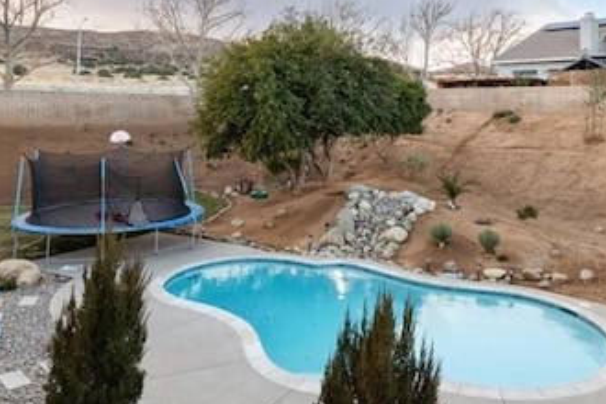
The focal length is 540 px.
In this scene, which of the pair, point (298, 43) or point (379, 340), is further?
point (298, 43)

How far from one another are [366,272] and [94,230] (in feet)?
17.0

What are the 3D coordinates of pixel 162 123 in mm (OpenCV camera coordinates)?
(-6360, -3735, 26452)

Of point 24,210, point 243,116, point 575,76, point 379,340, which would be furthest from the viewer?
point 575,76

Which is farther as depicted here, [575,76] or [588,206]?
[575,76]

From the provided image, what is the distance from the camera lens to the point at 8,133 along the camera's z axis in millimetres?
22800

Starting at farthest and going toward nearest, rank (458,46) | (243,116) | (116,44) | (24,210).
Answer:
(116,44) → (458,46) → (24,210) → (243,116)

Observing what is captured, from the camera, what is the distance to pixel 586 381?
5.88 metres

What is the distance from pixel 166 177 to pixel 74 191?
190cm

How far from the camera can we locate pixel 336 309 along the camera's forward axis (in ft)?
31.4

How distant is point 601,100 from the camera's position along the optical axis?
19.8 meters

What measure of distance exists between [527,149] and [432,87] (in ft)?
34.4

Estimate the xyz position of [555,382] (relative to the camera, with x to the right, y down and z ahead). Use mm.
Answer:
(3097, 2211, 6498)

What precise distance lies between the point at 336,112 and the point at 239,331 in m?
8.22

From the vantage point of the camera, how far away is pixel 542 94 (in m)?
23.3

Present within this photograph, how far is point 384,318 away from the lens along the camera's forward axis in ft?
10.0

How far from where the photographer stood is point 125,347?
14.2ft

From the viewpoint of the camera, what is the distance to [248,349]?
7.13m

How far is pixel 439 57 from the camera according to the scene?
147 feet

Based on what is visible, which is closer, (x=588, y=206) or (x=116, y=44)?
(x=588, y=206)

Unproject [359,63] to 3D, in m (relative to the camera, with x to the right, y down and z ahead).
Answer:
(1.64, -4.01, 15.31)

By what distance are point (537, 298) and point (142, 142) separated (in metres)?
19.9

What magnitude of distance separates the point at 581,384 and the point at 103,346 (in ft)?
15.8
